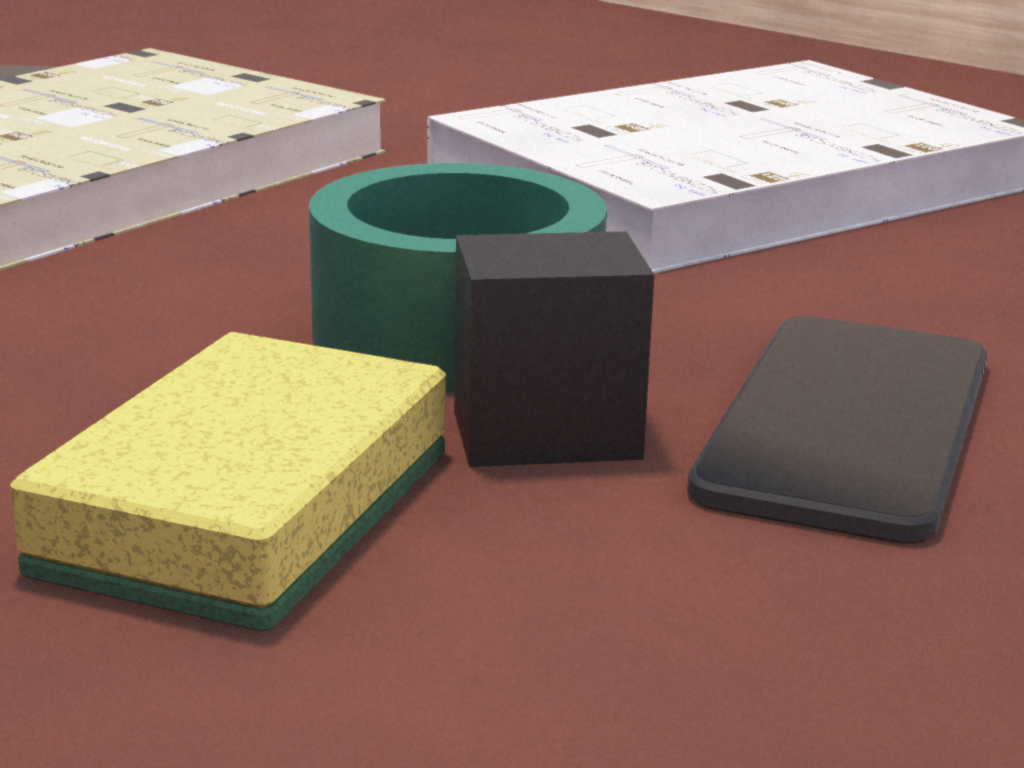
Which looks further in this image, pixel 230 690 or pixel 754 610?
pixel 754 610

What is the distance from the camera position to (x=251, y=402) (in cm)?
48.1

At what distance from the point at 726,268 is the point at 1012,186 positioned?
0.600ft

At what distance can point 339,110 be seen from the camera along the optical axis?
79.1 cm

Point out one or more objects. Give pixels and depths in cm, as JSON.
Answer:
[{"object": "phone", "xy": [845, 430], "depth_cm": 52.0}, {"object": "book", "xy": [748, 155], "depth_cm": 73.2}]

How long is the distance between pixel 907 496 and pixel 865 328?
130 mm

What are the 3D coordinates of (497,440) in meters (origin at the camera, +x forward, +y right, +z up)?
(0.507, -0.004, -0.017)

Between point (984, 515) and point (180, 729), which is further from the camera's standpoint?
point (984, 515)

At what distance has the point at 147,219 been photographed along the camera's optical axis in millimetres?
714

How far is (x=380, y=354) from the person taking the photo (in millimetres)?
562

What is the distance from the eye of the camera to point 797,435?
0.516 m

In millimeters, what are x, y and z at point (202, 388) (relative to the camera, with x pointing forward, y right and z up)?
(489, -88, -1)

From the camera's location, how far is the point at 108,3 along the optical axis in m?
1.142

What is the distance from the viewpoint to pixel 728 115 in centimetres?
79.5

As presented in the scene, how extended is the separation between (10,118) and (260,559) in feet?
1.375

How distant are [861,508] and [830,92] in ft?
1.354

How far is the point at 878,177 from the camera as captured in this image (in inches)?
28.73

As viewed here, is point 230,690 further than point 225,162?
No
